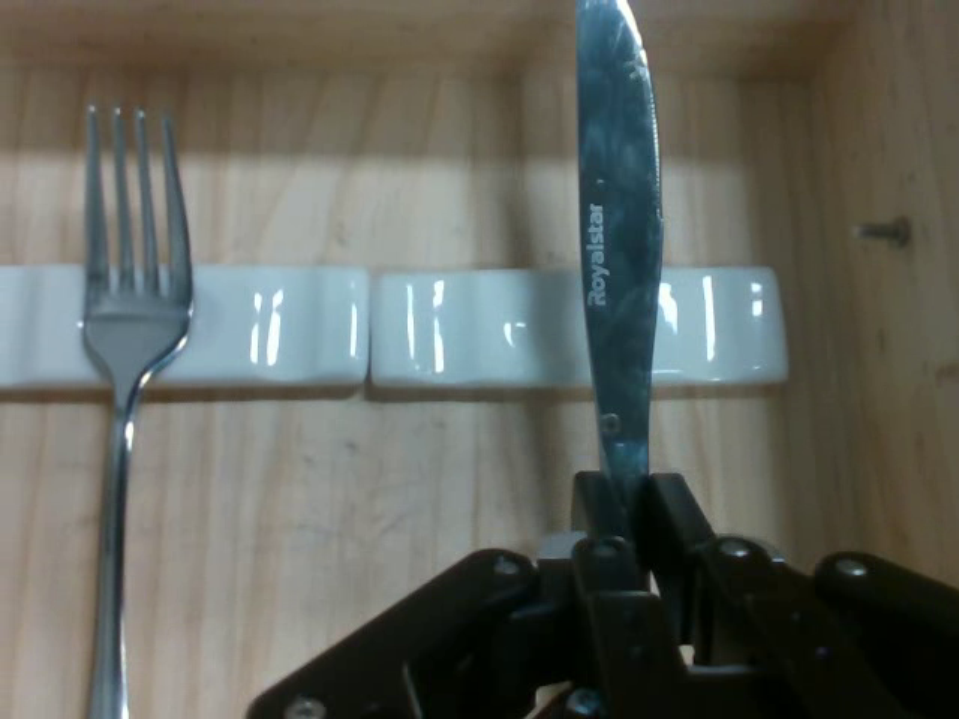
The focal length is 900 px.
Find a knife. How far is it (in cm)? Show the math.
Pixel: (618, 255)
Edges: (582, 257), (661, 255)
Span in pixels = √((661 − 582)² + (257 − 255)²) = 79 px
Real span ≈ 1.6 cm
Depth = focal length × real span ÷ span in pixels = 900 × 1.6 ÷ 79 = 18.2 cm
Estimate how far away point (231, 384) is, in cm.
24.2
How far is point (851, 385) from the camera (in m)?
0.248
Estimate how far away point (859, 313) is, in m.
0.245
